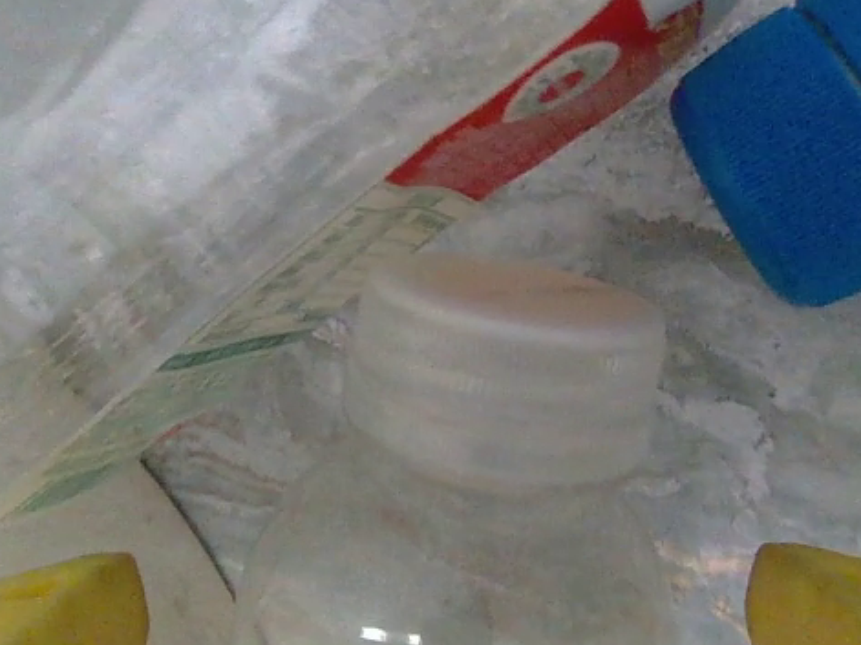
fingertips → the blue-capped bottle at pixel (832, 152) ... 2.7in.
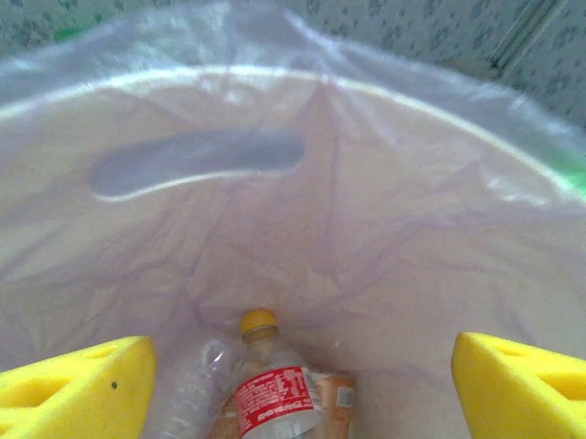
fingertips → the pink liner at pixel (302, 229) ... 5.2in.
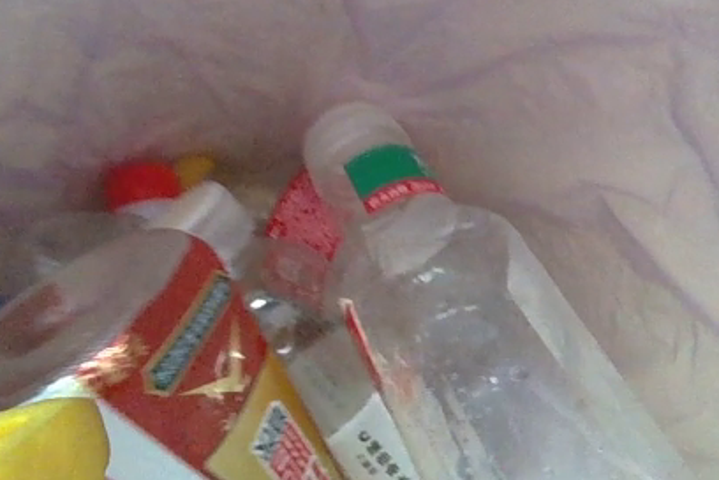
fingertips → the bottles at pixel (453, 332) ... 4.5in.
